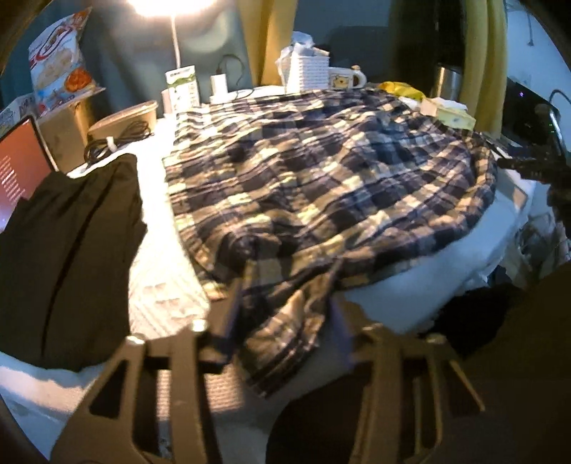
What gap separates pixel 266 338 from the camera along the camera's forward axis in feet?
0.325

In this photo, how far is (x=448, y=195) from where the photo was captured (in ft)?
0.572

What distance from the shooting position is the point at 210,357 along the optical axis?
0.063m

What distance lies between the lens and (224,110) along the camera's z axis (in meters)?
0.365

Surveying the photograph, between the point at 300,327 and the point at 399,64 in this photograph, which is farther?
the point at 399,64

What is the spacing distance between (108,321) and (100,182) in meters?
0.168

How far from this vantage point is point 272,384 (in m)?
0.088

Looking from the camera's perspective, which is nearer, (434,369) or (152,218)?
(434,369)

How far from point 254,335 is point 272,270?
0.130ft

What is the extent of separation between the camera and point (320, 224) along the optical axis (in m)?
0.154

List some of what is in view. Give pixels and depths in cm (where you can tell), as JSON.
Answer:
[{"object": "folded black garment", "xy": [68, 257]}, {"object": "mug", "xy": [346, 76], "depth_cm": 46.1}, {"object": "white-covered table", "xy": [156, 270], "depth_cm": 13.4}, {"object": "white basket", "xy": [307, 71], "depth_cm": 42.1}]

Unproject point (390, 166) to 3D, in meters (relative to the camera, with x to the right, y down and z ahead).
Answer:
(0.111, -0.067, 0.202)

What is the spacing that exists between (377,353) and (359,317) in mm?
23

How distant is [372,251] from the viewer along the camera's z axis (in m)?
0.132

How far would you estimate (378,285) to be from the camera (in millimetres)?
129

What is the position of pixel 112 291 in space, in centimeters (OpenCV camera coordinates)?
(-11.7, 4.2, 11.2)

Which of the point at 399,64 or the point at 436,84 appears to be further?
the point at 399,64

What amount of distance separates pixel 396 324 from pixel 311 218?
0.094 metres
